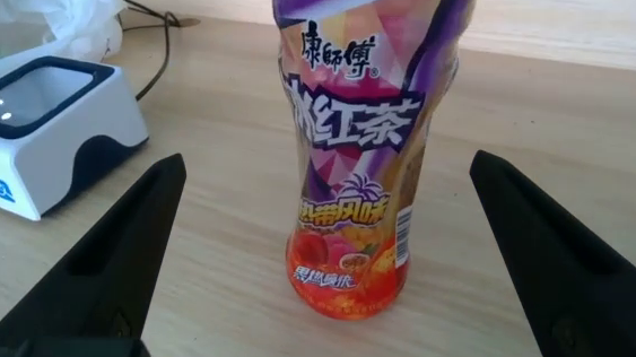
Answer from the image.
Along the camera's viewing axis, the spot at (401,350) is 0.19 metres out.
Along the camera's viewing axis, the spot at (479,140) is 0.33 metres out.
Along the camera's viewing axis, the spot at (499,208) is 0.11 metres out.
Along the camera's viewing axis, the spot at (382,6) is 0.09 metres out.
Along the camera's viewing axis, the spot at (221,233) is 0.24 metres out.
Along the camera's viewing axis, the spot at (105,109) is 0.26 metres out.
